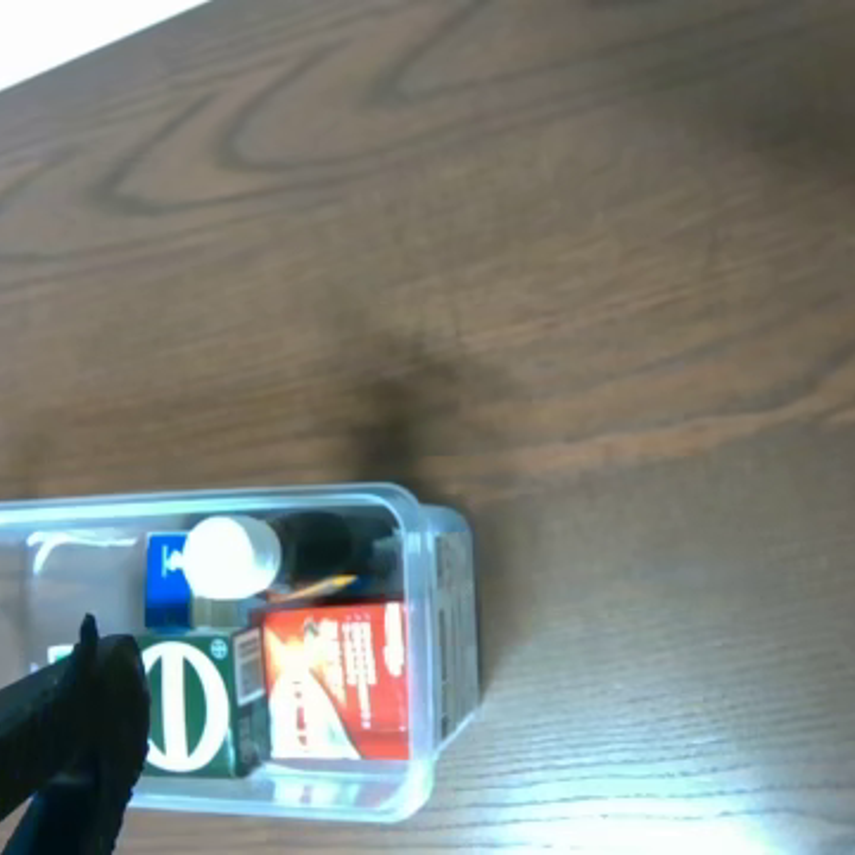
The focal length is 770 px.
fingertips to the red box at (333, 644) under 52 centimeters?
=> yes
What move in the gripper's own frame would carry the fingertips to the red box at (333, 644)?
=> left: 8.5 centimeters; down: 15.8 centimeters; forward: 19.5 centimeters
